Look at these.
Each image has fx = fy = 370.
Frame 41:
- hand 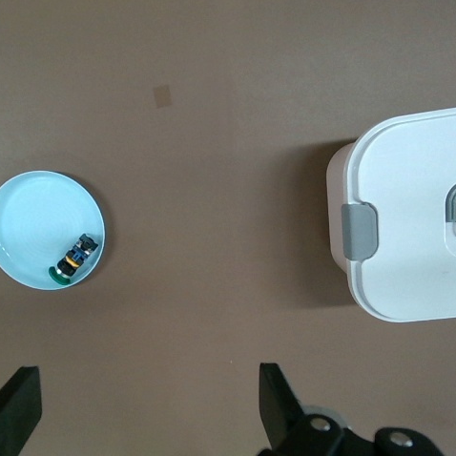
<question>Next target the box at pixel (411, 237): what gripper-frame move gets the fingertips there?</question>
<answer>27.5 centimeters to the right; 3.4 centimeters up; 25.2 centimeters forward</answer>
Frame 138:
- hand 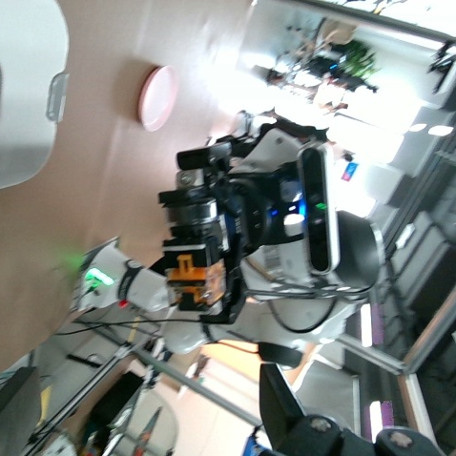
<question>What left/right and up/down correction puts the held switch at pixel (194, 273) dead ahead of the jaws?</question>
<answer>2.2 centimeters to the right; 2.9 centimeters up</answer>
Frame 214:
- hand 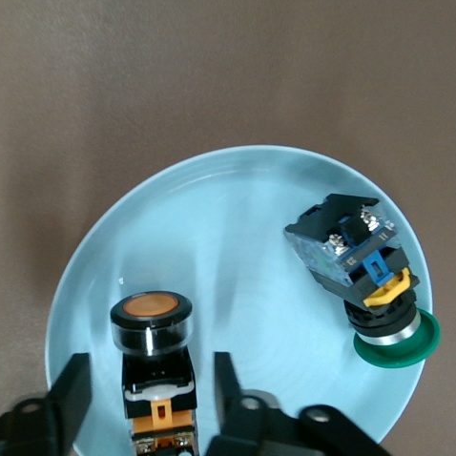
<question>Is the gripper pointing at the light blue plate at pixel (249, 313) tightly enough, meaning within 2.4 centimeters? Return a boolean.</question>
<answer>false</answer>
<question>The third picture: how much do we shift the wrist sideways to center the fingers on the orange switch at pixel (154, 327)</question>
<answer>0.2 centimeters to the right</answer>
